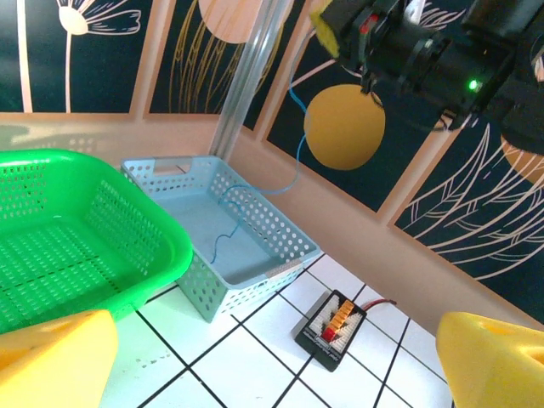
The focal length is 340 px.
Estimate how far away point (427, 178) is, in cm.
63.6
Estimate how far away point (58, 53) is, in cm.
46.0
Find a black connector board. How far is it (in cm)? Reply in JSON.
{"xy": [327, 335], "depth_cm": 48.2}
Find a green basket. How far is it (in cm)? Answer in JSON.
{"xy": [87, 244], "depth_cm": 46.0}
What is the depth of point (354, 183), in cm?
71.4
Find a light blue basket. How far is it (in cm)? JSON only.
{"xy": [269, 251], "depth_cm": 61.3}
